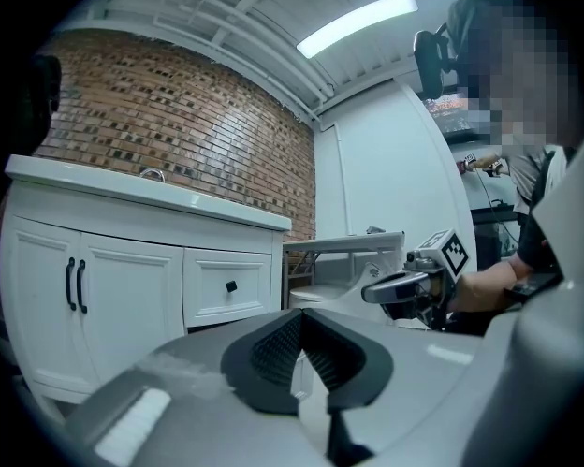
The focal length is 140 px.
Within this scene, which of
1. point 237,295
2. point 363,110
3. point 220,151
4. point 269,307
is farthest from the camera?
point 363,110

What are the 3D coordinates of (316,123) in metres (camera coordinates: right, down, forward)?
(0.331, -1.506, 1.624)

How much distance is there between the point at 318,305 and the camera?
0.730 metres

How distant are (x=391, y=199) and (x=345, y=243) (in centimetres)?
68.4

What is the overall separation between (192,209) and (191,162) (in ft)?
2.101

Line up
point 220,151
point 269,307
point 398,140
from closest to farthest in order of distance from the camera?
point 269,307 → point 220,151 → point 398,140

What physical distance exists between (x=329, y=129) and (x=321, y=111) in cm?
33.1

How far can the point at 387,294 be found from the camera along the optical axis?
18.2 cm

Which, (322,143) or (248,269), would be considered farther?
(322,143)

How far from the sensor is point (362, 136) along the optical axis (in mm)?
1184

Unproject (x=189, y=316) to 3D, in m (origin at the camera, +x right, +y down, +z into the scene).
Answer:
(-0.286, 0.231, 0.310)

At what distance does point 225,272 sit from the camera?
1.313ft

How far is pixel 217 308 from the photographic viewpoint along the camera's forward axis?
1.212 feet

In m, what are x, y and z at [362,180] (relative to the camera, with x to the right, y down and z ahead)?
(0.635, -0.484, 1.151)

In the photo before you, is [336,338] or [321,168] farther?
[321,168]

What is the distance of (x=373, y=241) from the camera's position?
0.593 m

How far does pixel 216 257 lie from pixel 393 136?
1615 millimetres

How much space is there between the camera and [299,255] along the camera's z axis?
1.176m

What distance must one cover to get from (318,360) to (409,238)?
1.144m

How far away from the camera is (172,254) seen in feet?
1.004

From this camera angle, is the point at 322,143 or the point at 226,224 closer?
the point at 226,224

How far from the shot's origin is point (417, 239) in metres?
0.811

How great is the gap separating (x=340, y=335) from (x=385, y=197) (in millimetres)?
1241
